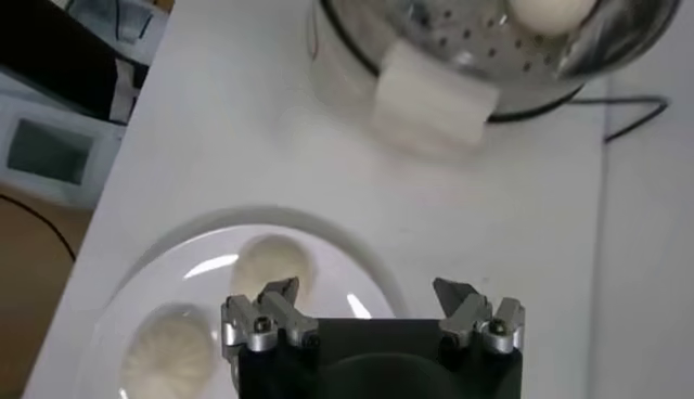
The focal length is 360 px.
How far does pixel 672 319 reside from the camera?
0.364 m

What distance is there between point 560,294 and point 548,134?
0.211 metres

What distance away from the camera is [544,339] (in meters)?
0.431

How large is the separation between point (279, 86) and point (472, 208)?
0.282 m

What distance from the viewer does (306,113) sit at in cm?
43.0

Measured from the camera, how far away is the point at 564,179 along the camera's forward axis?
1.553 ft

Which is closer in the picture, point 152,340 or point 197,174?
point 152,340

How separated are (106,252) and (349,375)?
0.347m

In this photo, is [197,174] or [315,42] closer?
[197,174]

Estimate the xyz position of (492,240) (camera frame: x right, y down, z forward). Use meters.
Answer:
(0.177, 0.049, 0.442)

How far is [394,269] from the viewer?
1.360 ft

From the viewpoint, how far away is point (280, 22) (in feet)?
1.459

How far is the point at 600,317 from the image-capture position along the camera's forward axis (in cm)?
44.1

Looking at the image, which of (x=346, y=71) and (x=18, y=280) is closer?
(x=346, y=71)

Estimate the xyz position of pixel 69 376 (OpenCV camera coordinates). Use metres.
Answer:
(-0.273, 0.171, 0.343)

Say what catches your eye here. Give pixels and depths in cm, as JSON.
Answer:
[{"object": "steamer", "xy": [466, 49], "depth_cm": 31.2}, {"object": "plate", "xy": [336, 266], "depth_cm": 38.9}]

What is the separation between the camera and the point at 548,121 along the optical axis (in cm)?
48.5

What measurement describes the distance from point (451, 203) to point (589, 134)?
0.234 m
